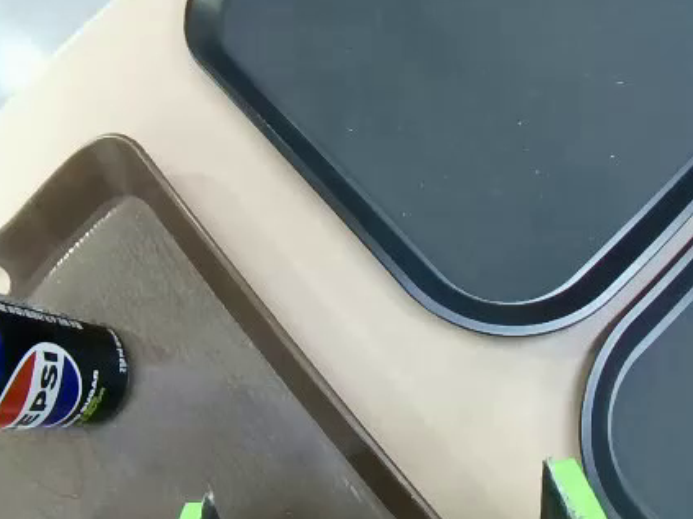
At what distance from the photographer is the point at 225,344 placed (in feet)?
0.841

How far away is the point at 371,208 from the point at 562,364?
10.6 centimetres

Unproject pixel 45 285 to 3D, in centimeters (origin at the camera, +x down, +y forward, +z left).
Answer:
(1.1, 28.0, 15.6)

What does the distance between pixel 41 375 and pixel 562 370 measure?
20.5cm

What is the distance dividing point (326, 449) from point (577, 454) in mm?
106

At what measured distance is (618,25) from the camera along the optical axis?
258 mm

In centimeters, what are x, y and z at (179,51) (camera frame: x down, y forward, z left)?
(-11.3, 29.8, 8.9)

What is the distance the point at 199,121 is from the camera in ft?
0.941

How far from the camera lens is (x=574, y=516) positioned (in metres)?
0.102

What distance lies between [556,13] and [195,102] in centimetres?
18.6

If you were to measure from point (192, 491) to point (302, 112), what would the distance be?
182 millimetres

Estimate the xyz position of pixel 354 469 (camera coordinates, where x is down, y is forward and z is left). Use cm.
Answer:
(8.7, 23.6, -0.3)

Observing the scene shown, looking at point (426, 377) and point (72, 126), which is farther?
point (72, 126)

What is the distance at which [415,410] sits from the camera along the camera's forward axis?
24.1 centimetres

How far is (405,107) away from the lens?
0.878 feet

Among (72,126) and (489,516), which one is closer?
(489,516)

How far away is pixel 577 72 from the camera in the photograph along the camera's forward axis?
0.257 m

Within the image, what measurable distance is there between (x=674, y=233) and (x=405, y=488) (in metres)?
0.160

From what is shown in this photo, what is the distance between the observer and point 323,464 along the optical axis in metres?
0.239

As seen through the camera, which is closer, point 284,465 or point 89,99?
point 284,465

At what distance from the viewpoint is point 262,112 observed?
28.0 centimetres
